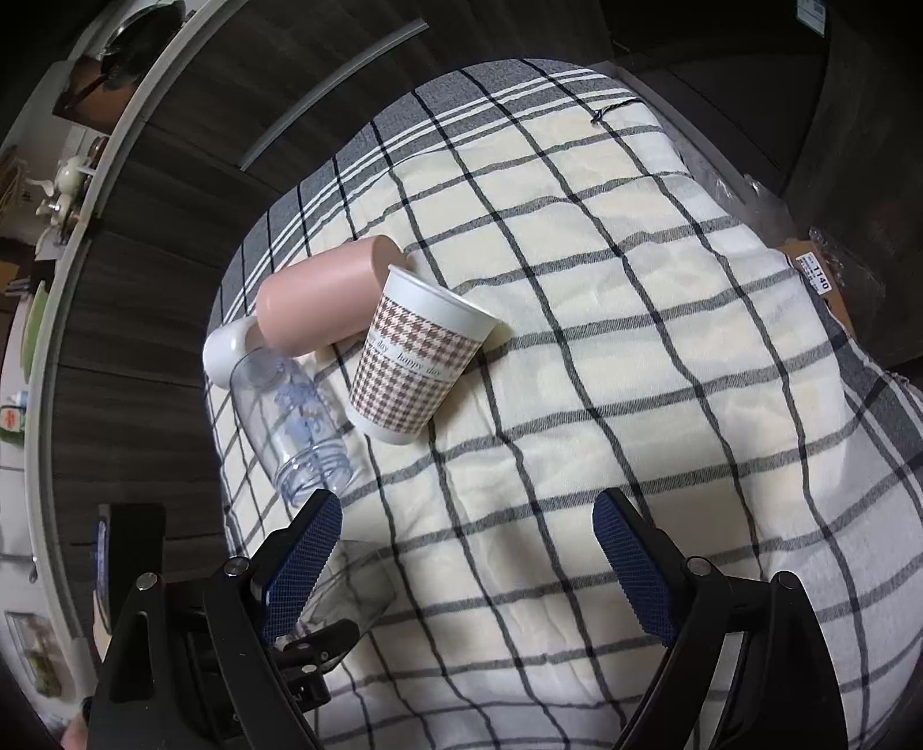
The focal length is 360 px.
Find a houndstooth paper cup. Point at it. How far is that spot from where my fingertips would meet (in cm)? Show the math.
Where the fingertips would meet: at (469, 494), depth: about 12.9 cm
Houndstooth paper cup: at (416, 358), depth: about 18.5 cm
Forward = object depth - fingertip depth = 18.5 - 12.9 = 5.6 cm
Right of the fingertips: about -2.8 cm
Down from the fingertips: about -5.6 cm
Straight-line distance = sqrt(forward^2 + right^2 + down^2) = sqrt(5.6^2 + (-2.8)^2 + (-5.6)^2) = 8.4 cm
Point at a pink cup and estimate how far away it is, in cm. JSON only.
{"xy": [323, 300], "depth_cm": 22.2}
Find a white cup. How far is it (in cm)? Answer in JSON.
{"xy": [228, 352], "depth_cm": 26.9}
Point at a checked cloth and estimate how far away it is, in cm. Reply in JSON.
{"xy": [635, 375], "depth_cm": 18.5}
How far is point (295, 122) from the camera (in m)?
0.60
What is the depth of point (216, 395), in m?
0.38
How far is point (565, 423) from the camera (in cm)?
20.0
